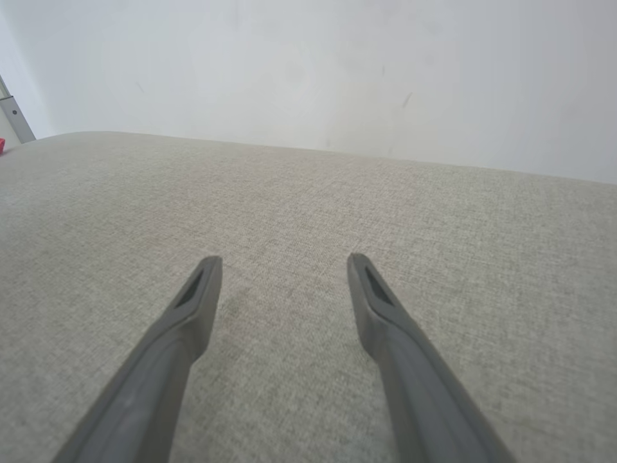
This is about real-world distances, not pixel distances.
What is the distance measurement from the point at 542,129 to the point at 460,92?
0.095 m

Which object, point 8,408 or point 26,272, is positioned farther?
point 26,272

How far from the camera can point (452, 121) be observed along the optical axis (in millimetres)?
394

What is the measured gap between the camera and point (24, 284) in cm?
13.9

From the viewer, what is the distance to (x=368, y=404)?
0.089 m

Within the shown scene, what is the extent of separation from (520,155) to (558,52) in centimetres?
11.2

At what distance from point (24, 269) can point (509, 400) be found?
21.0cm

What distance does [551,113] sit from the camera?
13.06 inches

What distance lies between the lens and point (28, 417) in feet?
0.287

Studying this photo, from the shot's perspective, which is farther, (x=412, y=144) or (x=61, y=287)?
(x=412, y=144)

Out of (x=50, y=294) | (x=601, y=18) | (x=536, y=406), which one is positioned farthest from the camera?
(x=601, y=18)

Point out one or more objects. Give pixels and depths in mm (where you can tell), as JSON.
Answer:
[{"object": "grey cushion", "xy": [334, 212]}, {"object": "pale wall", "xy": [334, 64], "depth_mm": 433}]

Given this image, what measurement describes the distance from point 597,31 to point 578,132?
9.6 cm

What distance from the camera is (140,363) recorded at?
0.069m

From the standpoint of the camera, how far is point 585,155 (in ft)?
1.107

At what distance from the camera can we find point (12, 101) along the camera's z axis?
2.801 feet

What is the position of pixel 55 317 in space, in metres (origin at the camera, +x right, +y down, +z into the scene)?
(-0.101, 0.035, 0.120)

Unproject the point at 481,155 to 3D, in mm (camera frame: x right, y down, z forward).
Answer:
(216, -95, 400)
